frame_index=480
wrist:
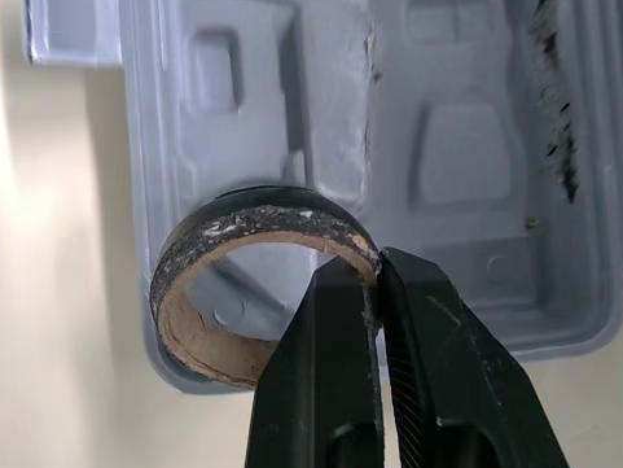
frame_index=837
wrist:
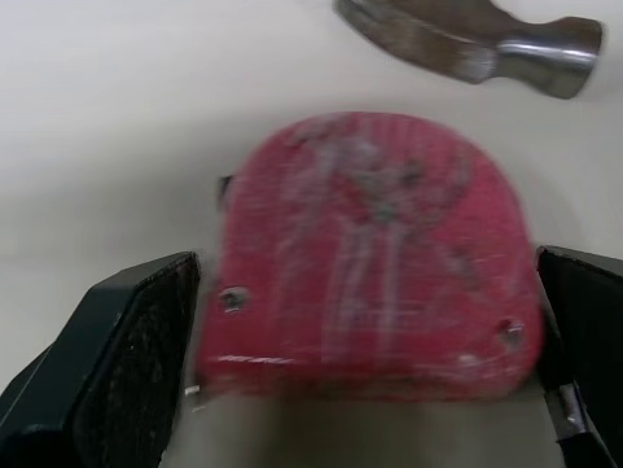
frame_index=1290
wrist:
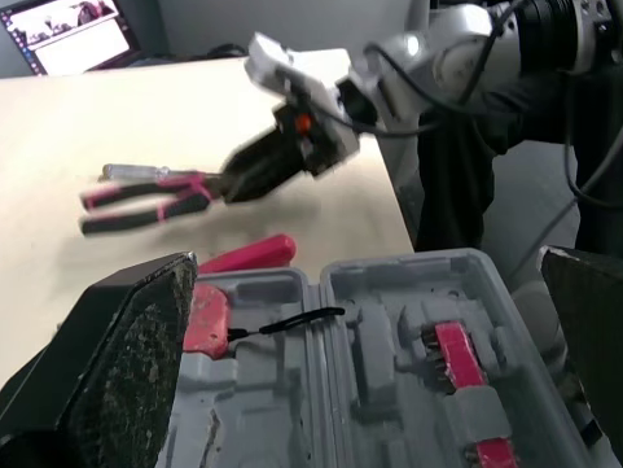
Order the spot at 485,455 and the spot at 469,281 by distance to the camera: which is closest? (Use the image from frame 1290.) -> spot at 485,455
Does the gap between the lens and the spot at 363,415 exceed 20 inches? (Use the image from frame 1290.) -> no
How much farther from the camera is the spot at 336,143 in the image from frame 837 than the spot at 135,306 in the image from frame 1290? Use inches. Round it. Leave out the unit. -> 1
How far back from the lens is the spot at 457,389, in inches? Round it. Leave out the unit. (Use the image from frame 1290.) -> 11
